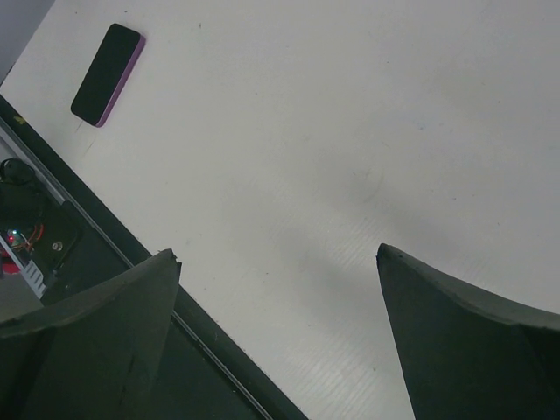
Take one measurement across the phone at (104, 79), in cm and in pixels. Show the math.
True size ~ 14.6 cm
Opposite edges: (84, 120), (130, 29)
Apparent size = sqrt((130 - 84)**2 + (120 - 29)**2) = 102 px
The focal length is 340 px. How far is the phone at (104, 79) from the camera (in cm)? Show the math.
Distance = focal length * true size / apparent size = 340 * 14.6 / 102 = 48.7 cm
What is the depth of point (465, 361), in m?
0.080
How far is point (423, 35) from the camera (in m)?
0.358
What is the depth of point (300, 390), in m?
0.348
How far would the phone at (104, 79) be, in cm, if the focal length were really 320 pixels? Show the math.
Distance = focal length * true size / apparent size = 320 * 14.6 / 102 = 45.8 cm
